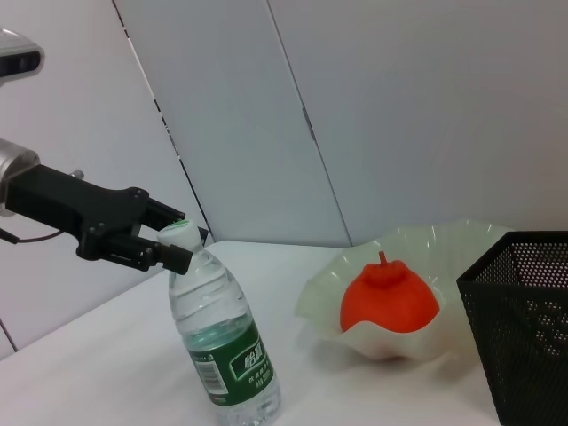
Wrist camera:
> How far is the surface at (246,24) from where the picture was taken?
0.749m.
> Estimate depth: the bottle at (221,337).
0.423m.
> Find the distance between the surface at (181,351) and the bottle at (221,337).
0.251m.
